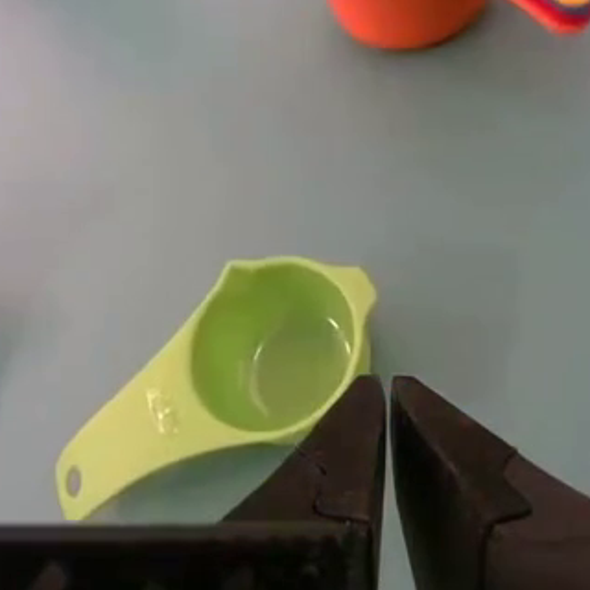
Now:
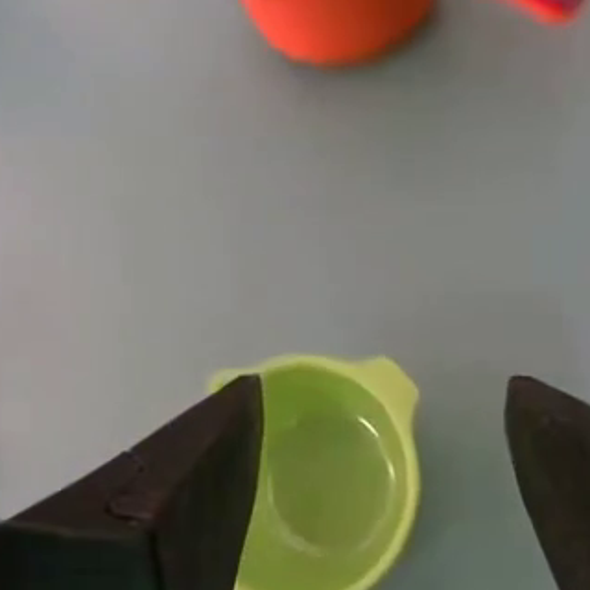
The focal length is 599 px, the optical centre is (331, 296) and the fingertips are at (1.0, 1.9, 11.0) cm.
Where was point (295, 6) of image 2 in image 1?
out of view
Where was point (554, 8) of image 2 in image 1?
[564, 20]
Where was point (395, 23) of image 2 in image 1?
[447, 18]
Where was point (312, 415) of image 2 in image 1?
[295, 312]
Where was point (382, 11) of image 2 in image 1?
[437, 7]
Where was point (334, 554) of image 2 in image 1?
[277, 415]
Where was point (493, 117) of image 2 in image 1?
[511, 108]
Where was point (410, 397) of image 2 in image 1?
[369, 298]
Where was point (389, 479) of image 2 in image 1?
[342, 356]
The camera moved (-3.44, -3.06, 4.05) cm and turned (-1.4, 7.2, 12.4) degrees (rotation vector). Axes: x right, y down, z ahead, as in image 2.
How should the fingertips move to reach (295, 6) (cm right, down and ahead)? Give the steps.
Match in image 1: out of view, so can't triangulate
Depth ≈ 21.0 cm
Right of the camera = (x - centre x) × depth / focal length = (295 - 331) × 21.0 / 599 = -1.3 cm
Down from the camera = (y - centre y) × depth / focal length = (6 - 296) × 21.0 / 599 = -10.2 cm
Offset = (right, down, depth) - fingertips = (-1.3, -10.2, 21.0) - (1.0, 1.9, 11.0) = (-2.3, -12.1, 10.0) cm
If I closed now, would that point be between the fingertips? no
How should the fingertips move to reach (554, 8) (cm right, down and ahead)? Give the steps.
Match in image 1: (564, 20)
Lens distortion: small
Without the rotation = (564, 20) rotated by (1.4, -7.2, -12.4) degrees = (420, -23)
Parallax in x = 420 - 554 = -134 px
Pixels from centre = 420 - 331 = 89 px
Depth = (focal length × move right - pixels from centre × move ahead) / parallax = (599 × (-3.44) - 89 × 4.05) / (-134) = (-2060.56 - 360.45) / (-134) = -2421.01 / (-134) = 18.1 cm
Right of the camera = (x - centre x) × depth / focal length = (554 - 331) × 18.1 / 599 = 6.7 cm
Down from the camera = (y - centre y) × depth / focal length = (8 - 296) × 18.1 / 599 = -8.7 cm
Offset = (right, down, depth) - fingertips = (6.7, -8.7, 18.1) - (1.0, 1.9, 11.0) = (5.7, -10.6, 7.1) cm
If I closed now, would that point be between the fingertips? no
